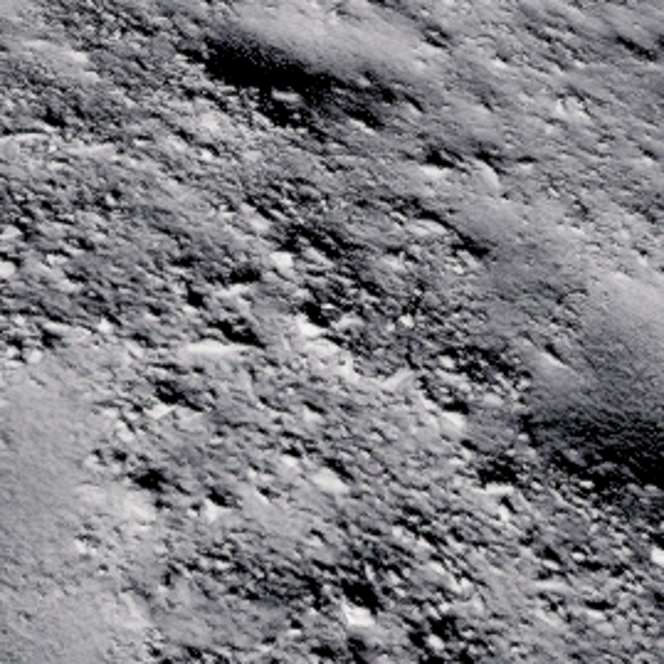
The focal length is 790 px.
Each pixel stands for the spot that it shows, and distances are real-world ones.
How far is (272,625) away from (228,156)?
1.71 meters

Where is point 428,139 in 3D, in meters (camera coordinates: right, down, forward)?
(0.43, -0.86, 3.37)

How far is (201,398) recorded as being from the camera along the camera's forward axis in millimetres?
2385

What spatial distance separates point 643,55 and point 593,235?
180 cm

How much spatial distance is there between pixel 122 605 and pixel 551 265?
6.35 feet

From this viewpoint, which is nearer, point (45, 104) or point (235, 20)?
point (45, 104)

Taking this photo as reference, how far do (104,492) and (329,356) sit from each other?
77cm

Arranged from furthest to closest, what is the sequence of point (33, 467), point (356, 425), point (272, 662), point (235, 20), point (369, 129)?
point (235, 20) > point (369, 129) > point (356, 425) > point (33, 467) > point (272, 662)

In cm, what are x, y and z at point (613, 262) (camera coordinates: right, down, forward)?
(117, -29, 315)

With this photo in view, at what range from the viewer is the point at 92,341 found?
2420mm

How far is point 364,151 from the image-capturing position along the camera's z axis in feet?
10.6

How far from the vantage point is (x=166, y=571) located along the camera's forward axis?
2086mm

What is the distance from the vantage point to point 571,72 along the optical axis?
13.2 feet

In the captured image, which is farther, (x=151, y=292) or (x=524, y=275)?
(x=524, y=275)

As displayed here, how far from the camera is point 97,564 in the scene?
206 centimetres

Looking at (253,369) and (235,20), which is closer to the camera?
(253,369)

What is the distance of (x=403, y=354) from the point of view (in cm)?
264

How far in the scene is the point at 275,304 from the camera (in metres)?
2.65

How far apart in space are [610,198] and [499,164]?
0.54 metres

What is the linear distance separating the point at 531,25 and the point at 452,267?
2.11 metres

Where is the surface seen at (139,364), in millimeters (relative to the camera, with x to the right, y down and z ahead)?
(-550, 76, 2408)

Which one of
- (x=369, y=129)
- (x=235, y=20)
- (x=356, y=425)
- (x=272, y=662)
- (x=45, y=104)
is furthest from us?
(x=235, y=20)

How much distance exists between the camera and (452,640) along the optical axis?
2.13 m
